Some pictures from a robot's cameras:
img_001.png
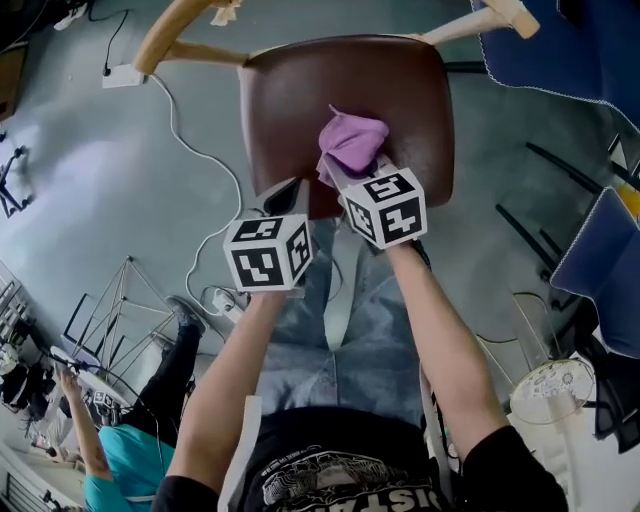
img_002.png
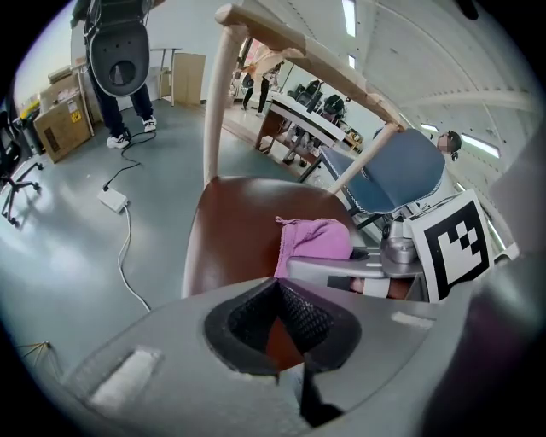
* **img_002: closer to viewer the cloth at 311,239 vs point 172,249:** the cloth at 311,239
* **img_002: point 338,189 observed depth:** 35.1 cm
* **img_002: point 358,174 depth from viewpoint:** 53.4 cm
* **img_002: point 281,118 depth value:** 104.3 cm
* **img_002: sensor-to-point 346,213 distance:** 33.2 cm
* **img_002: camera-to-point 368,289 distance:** 8.3 cm
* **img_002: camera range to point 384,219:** 114.6 cm
